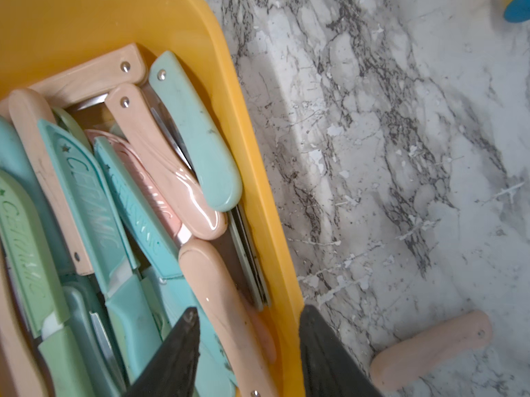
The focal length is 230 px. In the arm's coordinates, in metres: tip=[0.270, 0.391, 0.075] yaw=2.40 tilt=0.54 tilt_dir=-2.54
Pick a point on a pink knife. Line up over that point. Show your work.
Pink knife: pixel (214, 287)
Where the gripper would land: (236, 292)
Offset right in the picture ≈ -0.013 m
Offset up in the picture ≈ 0.003 m
Picture right, in the arm's axes = (cos(yaw), sin(yaw)) = (cos(2.40), sin(2.40)) = (-0.737, 0.675)
Picture up, in the arm's axes = (-sin(yaw), cos(yaw)) = (-0.675, -0.737)
Move = offset right × picture right + offset up × picture up = -0.013 × (-0.737, 0.675) + 0.003 × (-0.675, -0.737) = (0.008, -0.011) m
New position = tip + move = (0.270, 0.391) + (0.008, -0.011) = (0.278, 0.380) m
Length of the move = √(0.008² + (-0.011)²) = 0.014 m
Already lined up (within 0.02 m)? 0.014 < 0.02, so yes
